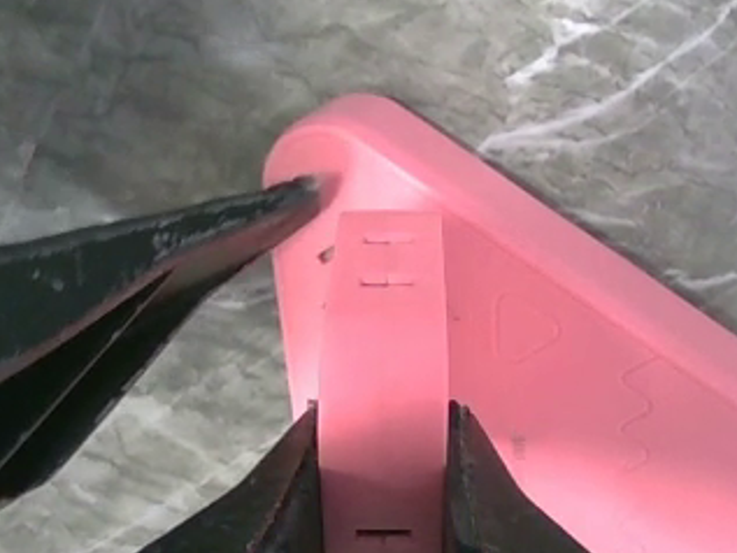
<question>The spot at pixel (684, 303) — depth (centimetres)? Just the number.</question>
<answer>19.6</answer>
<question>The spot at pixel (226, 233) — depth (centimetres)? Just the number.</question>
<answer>15.7</answer>
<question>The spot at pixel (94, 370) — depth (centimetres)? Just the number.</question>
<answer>17.1</answer>
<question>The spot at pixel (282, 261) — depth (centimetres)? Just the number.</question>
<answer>19.4</answer>
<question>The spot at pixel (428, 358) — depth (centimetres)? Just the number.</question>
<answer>11.5</answer>
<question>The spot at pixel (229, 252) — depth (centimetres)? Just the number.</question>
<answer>16.6</answer>
